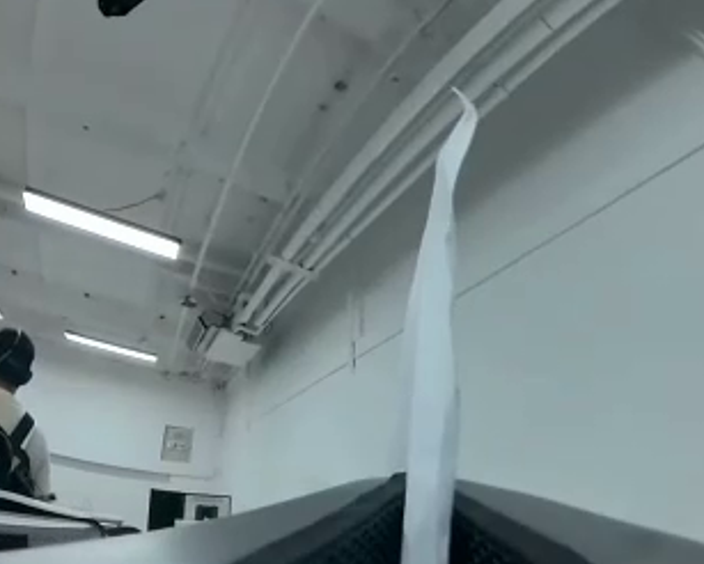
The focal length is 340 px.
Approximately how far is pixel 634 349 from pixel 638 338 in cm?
4.0

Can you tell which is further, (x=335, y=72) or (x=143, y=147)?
(x=143, y=147)

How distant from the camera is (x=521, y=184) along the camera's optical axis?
1557 millimetres

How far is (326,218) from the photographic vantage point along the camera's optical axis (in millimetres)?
2192

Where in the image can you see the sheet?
(436, 310)

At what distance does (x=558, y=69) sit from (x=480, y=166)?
0.707 metres

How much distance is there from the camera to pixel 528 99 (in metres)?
1.704

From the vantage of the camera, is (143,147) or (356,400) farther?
(143,147)

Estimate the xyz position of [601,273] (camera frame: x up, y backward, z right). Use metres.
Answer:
(0.045, -1.045, 0.885)

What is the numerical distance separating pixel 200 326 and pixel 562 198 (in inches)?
163.75

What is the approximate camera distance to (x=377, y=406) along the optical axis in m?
2.005

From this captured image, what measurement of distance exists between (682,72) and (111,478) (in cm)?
763.4

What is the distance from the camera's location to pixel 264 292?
2.937 m

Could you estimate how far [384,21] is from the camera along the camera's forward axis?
2.156 meters

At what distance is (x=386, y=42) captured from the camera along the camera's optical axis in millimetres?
2267

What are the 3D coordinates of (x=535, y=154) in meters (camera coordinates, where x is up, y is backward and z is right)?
(0.655, -1.534, 0.887)

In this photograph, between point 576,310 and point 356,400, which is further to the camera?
point 356,400

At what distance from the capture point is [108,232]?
233.7 cm
